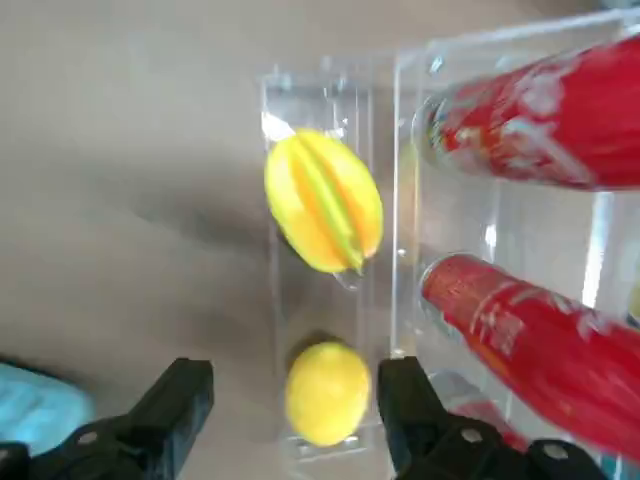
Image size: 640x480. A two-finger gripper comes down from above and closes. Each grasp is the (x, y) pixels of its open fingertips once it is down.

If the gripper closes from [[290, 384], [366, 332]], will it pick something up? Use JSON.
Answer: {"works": false, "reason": "finger_hits_object"}

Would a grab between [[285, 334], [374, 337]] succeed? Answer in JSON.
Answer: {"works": false, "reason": "slips"}

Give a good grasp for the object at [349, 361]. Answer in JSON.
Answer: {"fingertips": [[273, 382], [371, 388]]}

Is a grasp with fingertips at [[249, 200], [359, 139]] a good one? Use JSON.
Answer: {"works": true}

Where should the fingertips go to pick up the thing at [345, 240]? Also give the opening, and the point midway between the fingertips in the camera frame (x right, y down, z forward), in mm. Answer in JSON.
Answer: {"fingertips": [[267, 232], [378, 171]], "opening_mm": 90, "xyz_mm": [0, -30, 274]}

